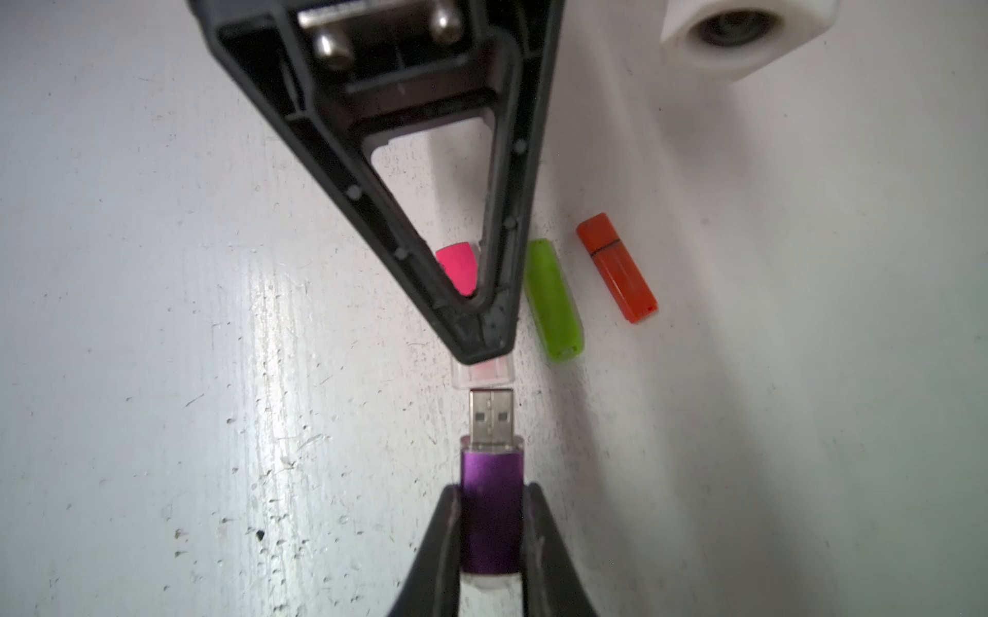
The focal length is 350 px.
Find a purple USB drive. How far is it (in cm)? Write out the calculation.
Location: (492, 455)
Edge pixels: (461, 482), (523, 482)
Size in the image = 523 - 461 = 62 px
True size ~ 1.6 cm
Distance from the camera = focal length * true size / size in the image = 350 * 1.6 / 62 = 9.0 cm
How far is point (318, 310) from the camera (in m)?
0.166
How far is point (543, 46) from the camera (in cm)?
6.6
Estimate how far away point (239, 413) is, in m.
0.152
